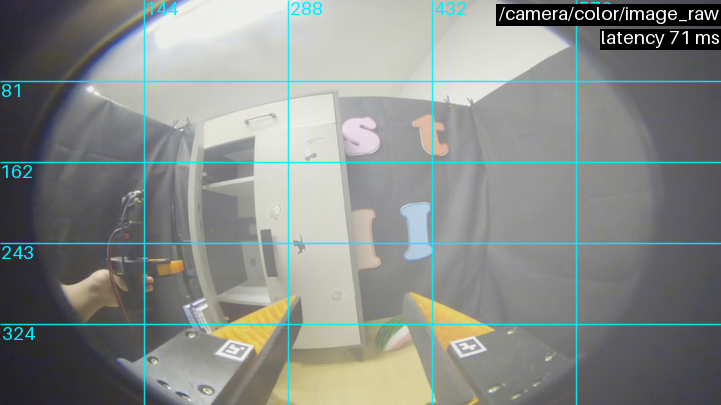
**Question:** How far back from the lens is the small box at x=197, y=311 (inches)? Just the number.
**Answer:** 19.7

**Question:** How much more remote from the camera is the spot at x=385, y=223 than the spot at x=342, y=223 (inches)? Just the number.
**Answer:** 15.6

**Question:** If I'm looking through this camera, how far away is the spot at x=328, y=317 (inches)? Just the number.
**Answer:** 20.0

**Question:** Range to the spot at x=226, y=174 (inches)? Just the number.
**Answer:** 28.3

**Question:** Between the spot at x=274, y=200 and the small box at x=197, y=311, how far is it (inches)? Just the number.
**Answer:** 25.3

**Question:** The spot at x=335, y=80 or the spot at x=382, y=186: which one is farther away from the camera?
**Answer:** spot at x=335, y=80

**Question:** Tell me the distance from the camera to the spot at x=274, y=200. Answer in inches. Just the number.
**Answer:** 21.4

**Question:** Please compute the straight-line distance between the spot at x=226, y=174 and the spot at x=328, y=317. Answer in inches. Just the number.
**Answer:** 29.2

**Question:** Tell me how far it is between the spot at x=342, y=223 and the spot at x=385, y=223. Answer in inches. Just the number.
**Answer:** 17.0

